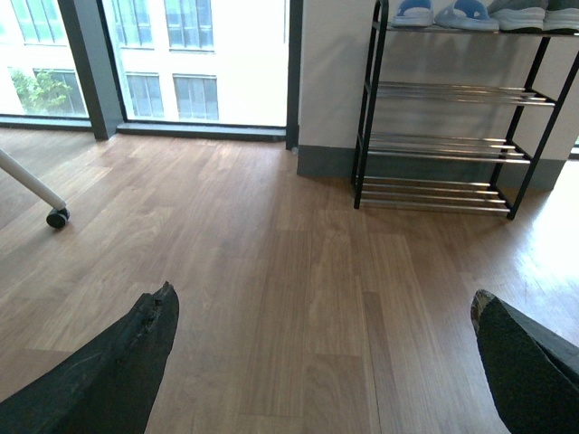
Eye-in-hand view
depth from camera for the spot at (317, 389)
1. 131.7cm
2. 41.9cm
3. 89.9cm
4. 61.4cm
4
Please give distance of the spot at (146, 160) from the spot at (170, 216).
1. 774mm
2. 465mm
2
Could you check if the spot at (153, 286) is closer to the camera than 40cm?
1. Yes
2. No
2
